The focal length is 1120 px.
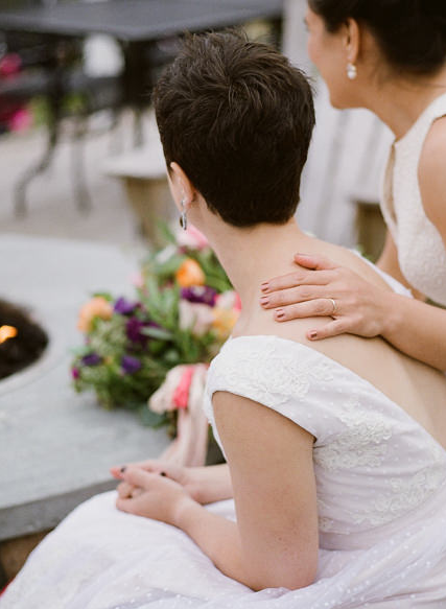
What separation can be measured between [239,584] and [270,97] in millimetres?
741

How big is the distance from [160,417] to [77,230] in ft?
10.0

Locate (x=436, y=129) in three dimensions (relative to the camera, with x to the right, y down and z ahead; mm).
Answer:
(376, -310, 1961)

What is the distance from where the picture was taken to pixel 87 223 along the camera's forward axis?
18.1ft

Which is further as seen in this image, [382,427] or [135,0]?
[135,0]

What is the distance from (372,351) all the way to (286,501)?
0.95ft

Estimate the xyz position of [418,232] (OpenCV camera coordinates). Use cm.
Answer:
(37, -14, 209)

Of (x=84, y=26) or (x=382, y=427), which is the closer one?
(x=382, y=427)

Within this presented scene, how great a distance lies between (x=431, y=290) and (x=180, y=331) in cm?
62

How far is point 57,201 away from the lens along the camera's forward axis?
19.3 ft

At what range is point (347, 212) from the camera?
12.5ft

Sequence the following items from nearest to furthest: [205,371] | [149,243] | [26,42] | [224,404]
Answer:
[224,404], [205,371], [149,243], [26,42]

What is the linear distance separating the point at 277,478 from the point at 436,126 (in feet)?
2.51

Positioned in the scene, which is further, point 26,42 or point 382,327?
point 26,42

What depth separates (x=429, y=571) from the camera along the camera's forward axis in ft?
5.56

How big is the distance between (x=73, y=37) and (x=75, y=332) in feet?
10.5

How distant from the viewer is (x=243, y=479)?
155 centimetres

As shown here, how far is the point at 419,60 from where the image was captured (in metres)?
2.06

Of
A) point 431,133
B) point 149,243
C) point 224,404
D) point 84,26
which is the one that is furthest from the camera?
point 84,26

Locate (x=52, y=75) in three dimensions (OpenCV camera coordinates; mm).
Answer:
(-849, -1141, 5595)

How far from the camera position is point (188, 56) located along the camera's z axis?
5.40ft

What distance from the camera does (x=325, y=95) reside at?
159 inches

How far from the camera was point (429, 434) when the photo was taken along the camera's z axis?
67.3 inches
